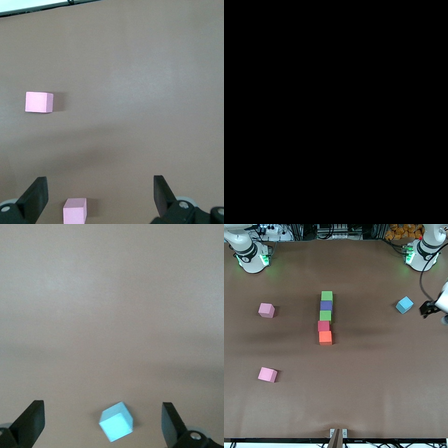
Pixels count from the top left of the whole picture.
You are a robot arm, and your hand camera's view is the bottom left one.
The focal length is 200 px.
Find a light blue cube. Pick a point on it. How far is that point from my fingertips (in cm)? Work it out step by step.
Where the fingertips would meet: at (103, 412), depth: about 16.4 cm
Light blue cube: at (115, 421), depth: about 48.4 cm
Forward = object depth - fingertip depth = 48.4 - 16.4 = 32.0 cm
Right of the fingertips: about 1.1 cm
Down from the fingertips: about 14.4 cm
Straight-line distance = sqrt(forward^2 + right^2 + down^2) = sqrt(32.0^2 + 1.1^2 + 14.4^2) = 35.1 cm
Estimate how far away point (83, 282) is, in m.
0.497
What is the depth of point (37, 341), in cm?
53.1
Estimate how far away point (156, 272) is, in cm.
48.0
